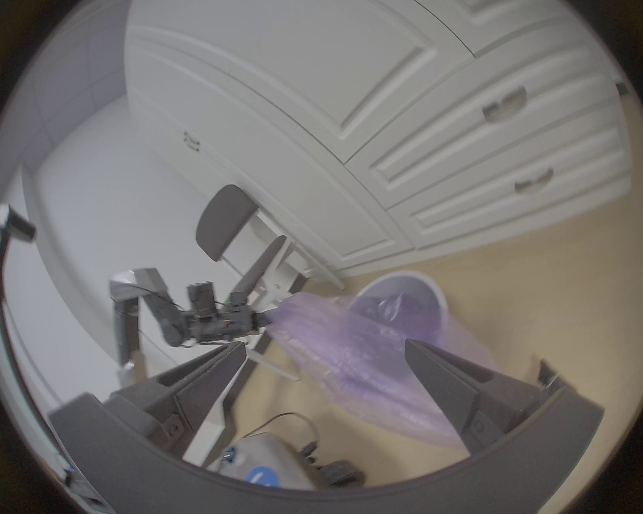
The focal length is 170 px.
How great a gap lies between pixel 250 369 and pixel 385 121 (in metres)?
1.456

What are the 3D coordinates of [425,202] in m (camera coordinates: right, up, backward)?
(0.282, 0.147, -0.414)

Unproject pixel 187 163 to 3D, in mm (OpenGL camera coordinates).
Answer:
(-725, 510, -720)

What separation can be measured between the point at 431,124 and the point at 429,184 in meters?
0.147

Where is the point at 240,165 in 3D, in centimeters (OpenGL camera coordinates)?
(-32.1, 36.7, -60.5)

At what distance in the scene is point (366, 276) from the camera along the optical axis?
2.710 feet

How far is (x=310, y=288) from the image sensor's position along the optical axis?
125.0 cm

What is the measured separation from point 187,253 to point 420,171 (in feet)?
3.948

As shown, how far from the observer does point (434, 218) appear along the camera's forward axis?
0.436 meters

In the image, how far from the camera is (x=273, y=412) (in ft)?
2.026

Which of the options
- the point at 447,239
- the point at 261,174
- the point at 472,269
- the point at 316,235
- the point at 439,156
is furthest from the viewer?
the point at 316,235

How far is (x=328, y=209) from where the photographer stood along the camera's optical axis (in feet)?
1.992

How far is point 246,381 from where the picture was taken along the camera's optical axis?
999 mm

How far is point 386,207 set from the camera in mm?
488

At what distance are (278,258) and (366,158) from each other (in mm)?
412

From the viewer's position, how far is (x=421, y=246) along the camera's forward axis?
0.533 metres

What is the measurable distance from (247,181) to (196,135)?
0.321 m

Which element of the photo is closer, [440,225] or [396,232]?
[440,225]

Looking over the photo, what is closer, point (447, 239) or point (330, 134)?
point (330, 134)

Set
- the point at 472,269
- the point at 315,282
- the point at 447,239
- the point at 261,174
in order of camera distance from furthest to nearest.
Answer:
the point at 315,282 > the point at 261,174 > the point at 447,239 > the point at 472,269

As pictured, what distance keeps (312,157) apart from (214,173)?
0.567 m

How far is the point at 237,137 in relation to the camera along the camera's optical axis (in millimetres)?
497
